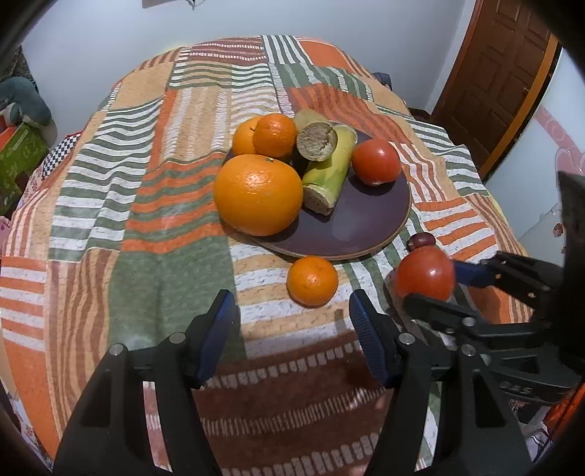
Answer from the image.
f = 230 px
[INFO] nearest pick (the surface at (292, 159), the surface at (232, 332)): surface at (232, 332)
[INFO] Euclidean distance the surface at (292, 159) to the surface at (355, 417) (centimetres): 21
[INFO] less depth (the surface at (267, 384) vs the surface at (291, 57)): surface at (267, 384)
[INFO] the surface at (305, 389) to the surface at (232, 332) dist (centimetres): 6
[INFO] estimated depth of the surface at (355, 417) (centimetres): 10
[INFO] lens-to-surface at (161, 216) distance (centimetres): 19
